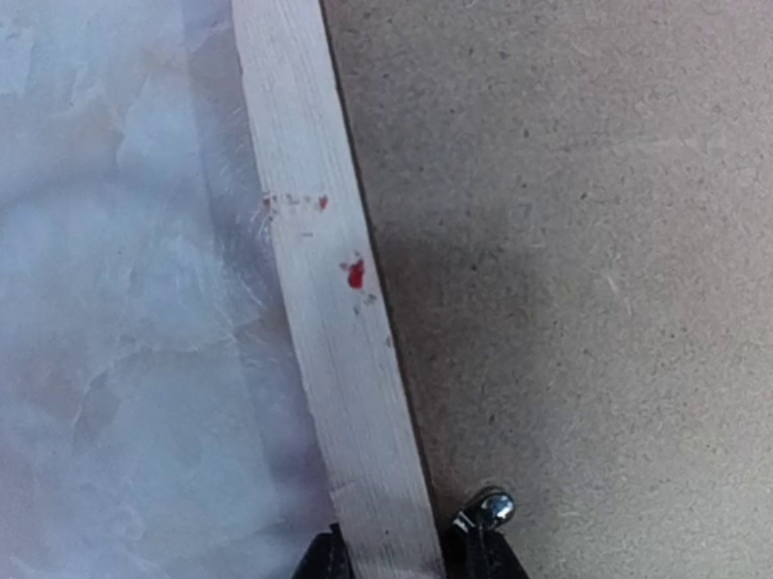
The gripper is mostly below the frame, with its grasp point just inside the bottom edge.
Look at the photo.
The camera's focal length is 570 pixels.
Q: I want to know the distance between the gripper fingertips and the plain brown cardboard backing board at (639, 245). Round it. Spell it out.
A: three inches
